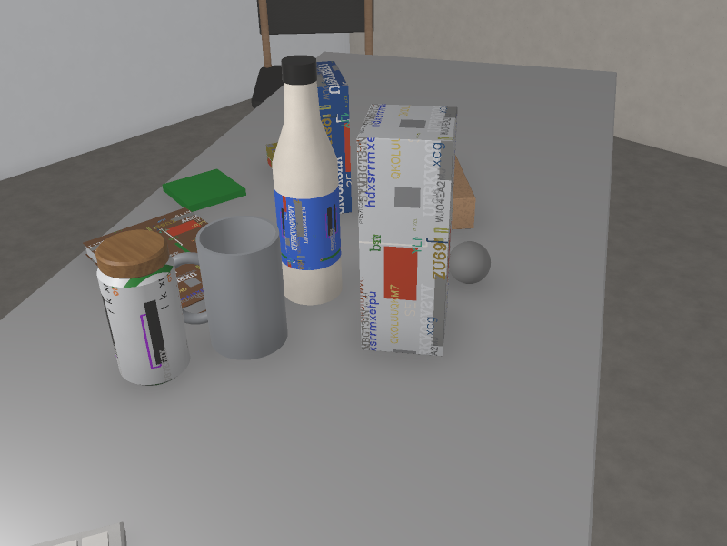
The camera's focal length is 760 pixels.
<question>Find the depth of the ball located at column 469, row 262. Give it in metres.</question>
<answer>around 0.741 m</answer>
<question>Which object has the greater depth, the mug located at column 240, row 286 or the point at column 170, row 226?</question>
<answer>the point at column 170, row 226</answer>
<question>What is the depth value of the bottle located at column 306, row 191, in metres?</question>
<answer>around 0.676 m</answer>
